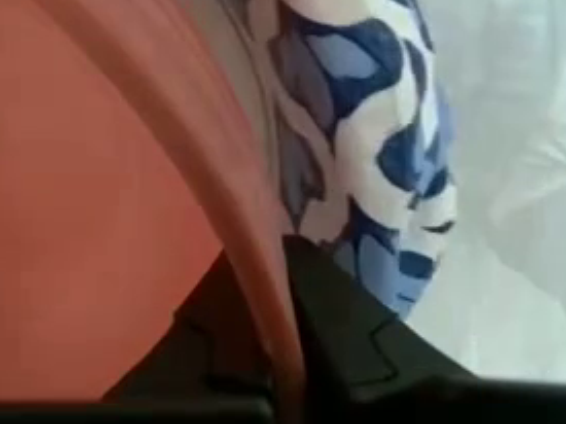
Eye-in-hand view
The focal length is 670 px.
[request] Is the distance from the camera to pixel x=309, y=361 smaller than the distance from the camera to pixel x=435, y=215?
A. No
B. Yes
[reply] B.
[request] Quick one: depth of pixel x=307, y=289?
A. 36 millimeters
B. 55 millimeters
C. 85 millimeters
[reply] C.
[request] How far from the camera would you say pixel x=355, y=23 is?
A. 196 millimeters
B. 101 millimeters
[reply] B.
